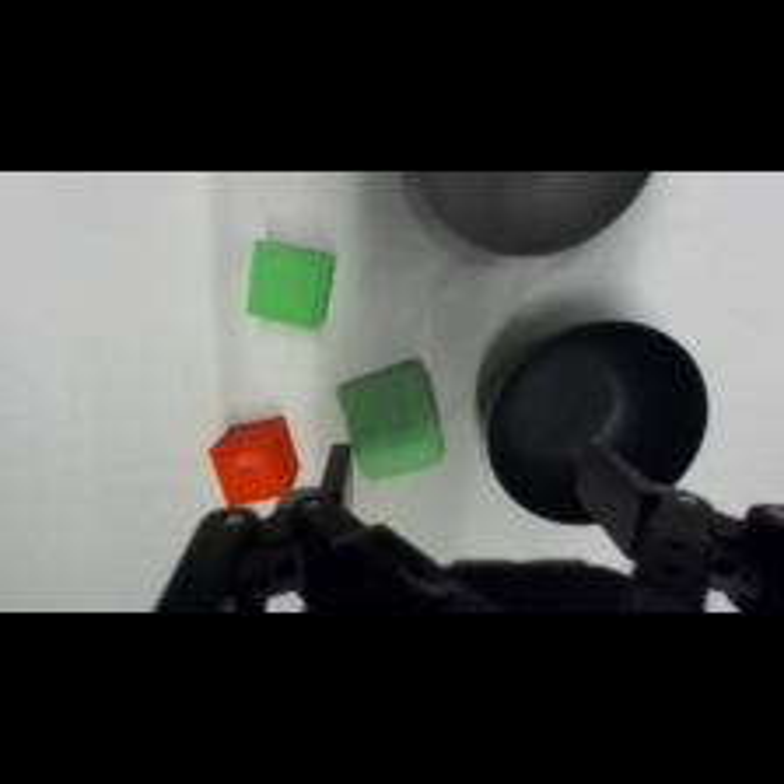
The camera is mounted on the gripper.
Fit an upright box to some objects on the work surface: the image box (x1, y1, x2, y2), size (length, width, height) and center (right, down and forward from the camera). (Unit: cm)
red cube: [210, 416, 301, 508]; [6.3, 6.2, 5.3]; [-11.6, 5.9, 38.2] cm
green cube: [340, 360, 444, 480]; [9.5, 8.0, 4.9]; [0.5, 2.9, 37.7] cm

